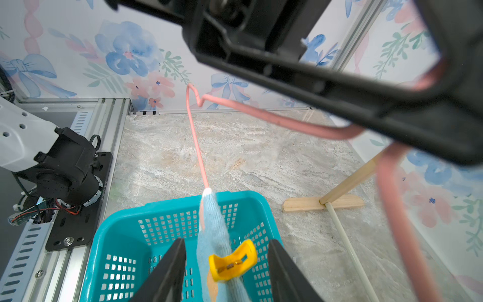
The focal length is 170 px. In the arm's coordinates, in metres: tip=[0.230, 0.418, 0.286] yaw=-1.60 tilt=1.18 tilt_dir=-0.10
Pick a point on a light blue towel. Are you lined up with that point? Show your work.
Light blue towel: pixel (211, 222)
Where the gripper would land if lowered straight down: (206, 287)
Error right in the picture ~ -0.011 m, after correcting for the viewing angle (in raw pixels, the point is right of the landing spot)
Error up in the picture ~ 0.026 m
Picture right, in the arm's axes = (cos(yaw), sin(yaw)) = (cos(-1.60), sin(-1.60)) = (-0.029, -1.000)
Picture up, in the arm's axes = (-sin(yaw), cos(yaw)) = (1.000, -0.029)
Move = error right * picture right + error up * picture up = -0.011 * (-0.029, -1.000) + 0.026 * (1.000, -0.029) = (0.026, 0.010) m
New position = tip + move = (0.230, 0.418) + (0.026, 0.010) = (0.256, 0.428) m
Length of the move = sqrt(0.026**2 + 0.010**2) = 0.028 m
Lined up (within 0.02 m)? 0.028 >= 0.02, so no
